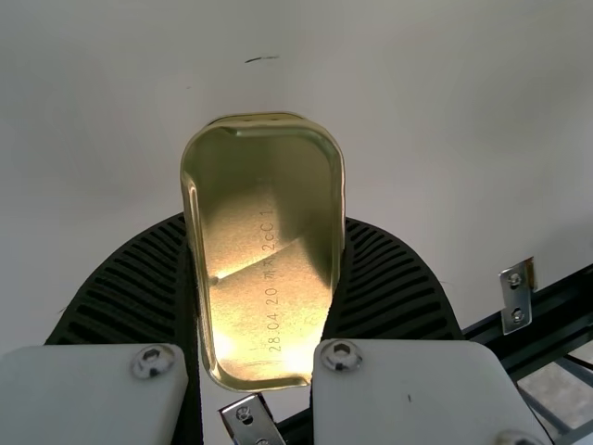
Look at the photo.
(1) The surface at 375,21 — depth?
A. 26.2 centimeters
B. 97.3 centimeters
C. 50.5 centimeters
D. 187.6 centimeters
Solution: A. 26.2 centimeters
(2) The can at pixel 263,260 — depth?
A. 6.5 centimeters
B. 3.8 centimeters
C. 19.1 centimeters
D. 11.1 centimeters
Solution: D. 11.1 centimeters
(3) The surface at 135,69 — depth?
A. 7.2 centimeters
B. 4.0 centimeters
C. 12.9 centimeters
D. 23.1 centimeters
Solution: D. 23.1 centimeters
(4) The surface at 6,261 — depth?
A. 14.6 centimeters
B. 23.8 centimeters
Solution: B. 23.8 centimeters
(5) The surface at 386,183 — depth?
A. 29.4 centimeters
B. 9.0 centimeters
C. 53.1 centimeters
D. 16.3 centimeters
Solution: A. 29.4 centimeters
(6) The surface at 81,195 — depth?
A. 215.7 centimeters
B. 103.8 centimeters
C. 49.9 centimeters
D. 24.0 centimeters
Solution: D. 24.0 centimeters
